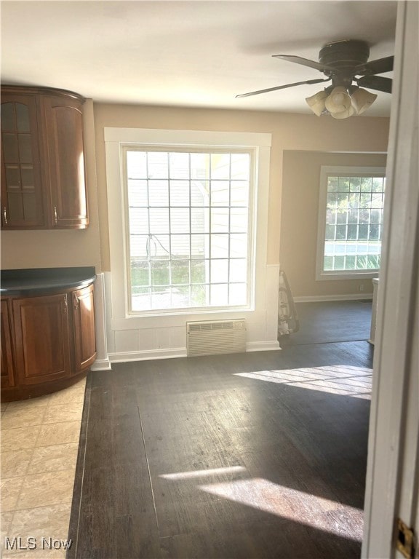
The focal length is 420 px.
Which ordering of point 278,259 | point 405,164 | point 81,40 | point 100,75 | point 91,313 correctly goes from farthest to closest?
point 278,259
point 91,313
point 100,75
point 81,40
point 405,164

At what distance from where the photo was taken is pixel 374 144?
183 inches

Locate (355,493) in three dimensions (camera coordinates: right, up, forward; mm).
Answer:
(824, -1206, 2359)

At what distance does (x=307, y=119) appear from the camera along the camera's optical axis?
14.5 ft

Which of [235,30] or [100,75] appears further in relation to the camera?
[100,75]

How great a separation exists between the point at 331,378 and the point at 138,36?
3201 mm

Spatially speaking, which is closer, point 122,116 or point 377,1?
point 377,1

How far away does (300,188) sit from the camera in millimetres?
6668

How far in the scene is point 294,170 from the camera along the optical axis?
6.62 metres

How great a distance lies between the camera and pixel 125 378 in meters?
3.95

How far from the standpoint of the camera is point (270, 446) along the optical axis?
2811mm

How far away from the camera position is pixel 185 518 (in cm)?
218

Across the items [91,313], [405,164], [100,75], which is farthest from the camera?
[91,313]

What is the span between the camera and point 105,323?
4176 mm

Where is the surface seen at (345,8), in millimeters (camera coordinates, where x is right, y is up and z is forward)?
(643, 1284, 1979)

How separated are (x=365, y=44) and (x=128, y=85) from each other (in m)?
1.77

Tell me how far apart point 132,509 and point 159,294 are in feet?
8.11

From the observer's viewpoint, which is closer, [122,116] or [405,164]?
[405,164]

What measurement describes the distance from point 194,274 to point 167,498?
2.55 meters

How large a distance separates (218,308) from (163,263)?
2.60ft

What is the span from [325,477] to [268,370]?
1.66 meters

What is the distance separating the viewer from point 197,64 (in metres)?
2.78

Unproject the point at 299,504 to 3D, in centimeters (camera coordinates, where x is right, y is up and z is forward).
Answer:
(49, -122, 227)
